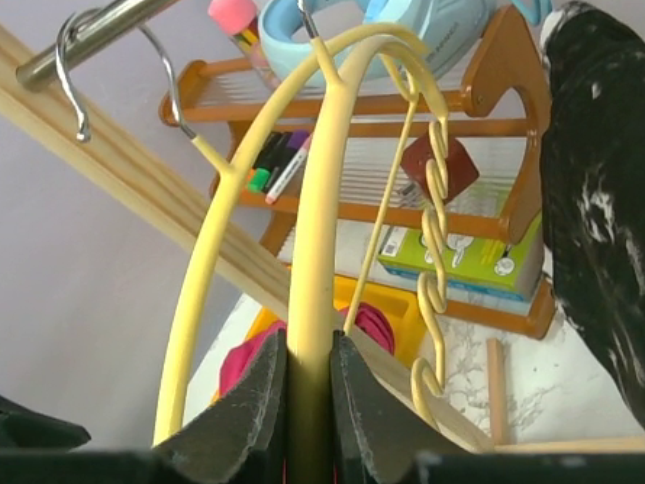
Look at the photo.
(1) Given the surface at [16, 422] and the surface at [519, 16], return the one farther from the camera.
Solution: As for the surface at [16, 422] and the surface at [519, 16], the farther away is the surface at [519, 16].
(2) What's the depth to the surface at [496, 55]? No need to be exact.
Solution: From the lens, the surface at [496, 55] is about 48 centimetres away.
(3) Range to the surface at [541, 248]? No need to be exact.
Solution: From the look of it, the surface at [541, 248] is 64 centimetres from the camera.
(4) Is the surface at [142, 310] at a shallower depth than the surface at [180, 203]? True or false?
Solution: False.
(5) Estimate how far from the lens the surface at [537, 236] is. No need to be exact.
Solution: The camera sees the surface at [537, 236] at a depth of 63 centimetres.
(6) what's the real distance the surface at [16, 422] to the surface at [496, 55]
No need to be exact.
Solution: The straight-line distance between the surface at [16, 422] and the surface at [496, 55] is 47 centimetres.
